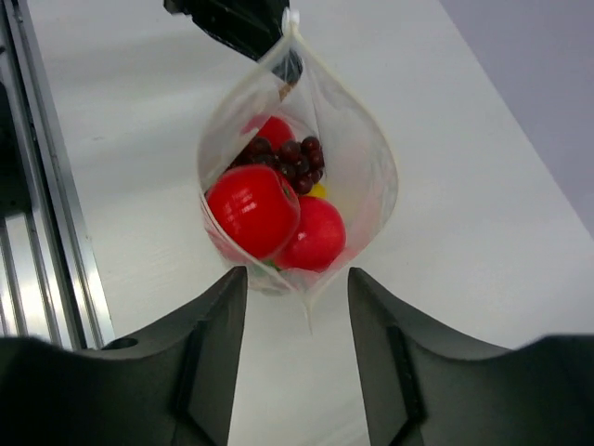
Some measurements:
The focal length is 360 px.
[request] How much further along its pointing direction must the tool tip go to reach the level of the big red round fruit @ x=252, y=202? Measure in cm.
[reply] 9.1 centimeters
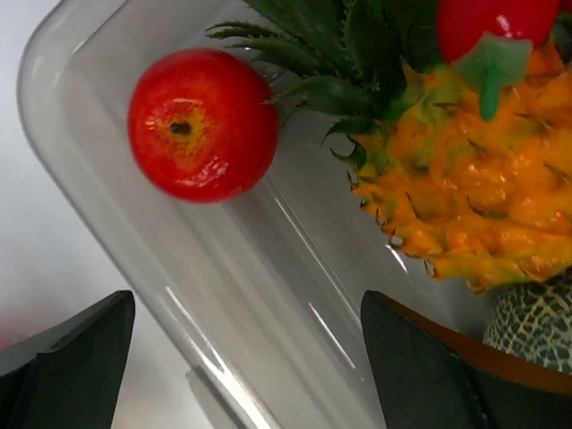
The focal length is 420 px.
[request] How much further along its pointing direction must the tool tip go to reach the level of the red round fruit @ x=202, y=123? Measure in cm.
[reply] 8.8 centimeters
